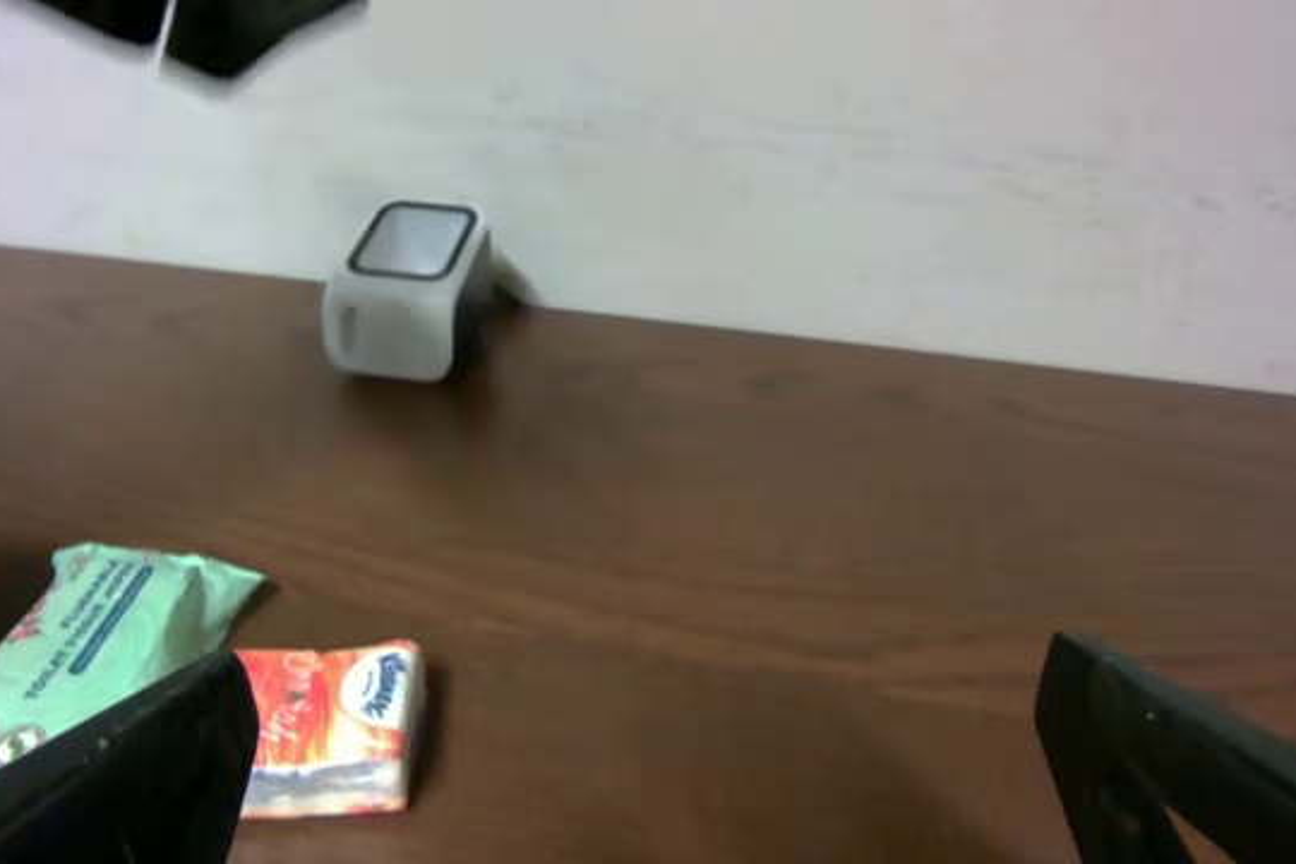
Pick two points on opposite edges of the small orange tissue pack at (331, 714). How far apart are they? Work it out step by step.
True size ≈ 5.0 cm
Edges: (331, 652), (333, 815)
Size in the image = √((333 - 331)² + (815 - 652)²) = 163 px
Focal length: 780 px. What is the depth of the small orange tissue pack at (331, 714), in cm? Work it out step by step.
Depth = focal length × true size / size in the image = 780 × 5.0 / 163 = 23.9 cm
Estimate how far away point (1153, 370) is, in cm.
56.3
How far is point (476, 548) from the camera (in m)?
0.37
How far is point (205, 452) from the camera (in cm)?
42.8
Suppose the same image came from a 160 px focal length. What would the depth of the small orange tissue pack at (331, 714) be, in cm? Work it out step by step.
Depth = focal length × true size / size in the image = 160 × 5.0 / 163 = 4.9 cm
